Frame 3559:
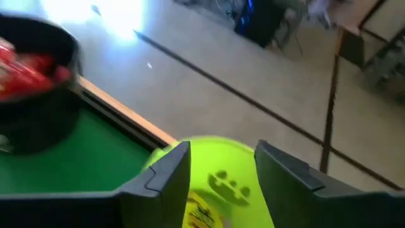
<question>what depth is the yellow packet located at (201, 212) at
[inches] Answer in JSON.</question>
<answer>{"answer_in": 10.4}</answer>
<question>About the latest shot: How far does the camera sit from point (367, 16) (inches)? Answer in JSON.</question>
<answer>{"answer_in": 147.7}</answer>
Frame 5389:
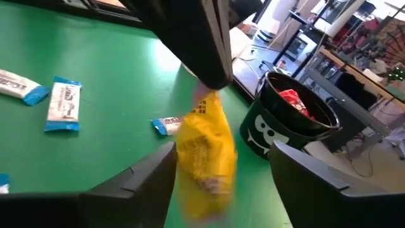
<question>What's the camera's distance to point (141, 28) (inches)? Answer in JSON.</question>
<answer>{"answer_in": 21.8}</answer>
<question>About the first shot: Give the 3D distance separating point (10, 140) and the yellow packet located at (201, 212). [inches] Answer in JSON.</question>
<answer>{"answer_in": 9.2}</answer>
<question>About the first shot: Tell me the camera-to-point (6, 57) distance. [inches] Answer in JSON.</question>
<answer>{"answer_in": 8.3}</answer>
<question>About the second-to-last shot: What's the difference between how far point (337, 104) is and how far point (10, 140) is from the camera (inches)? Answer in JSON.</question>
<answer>{"answer_in": 78.1}</answer>
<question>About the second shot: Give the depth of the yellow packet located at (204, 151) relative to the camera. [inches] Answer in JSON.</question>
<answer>{"answer_in": 4.0}</answer>
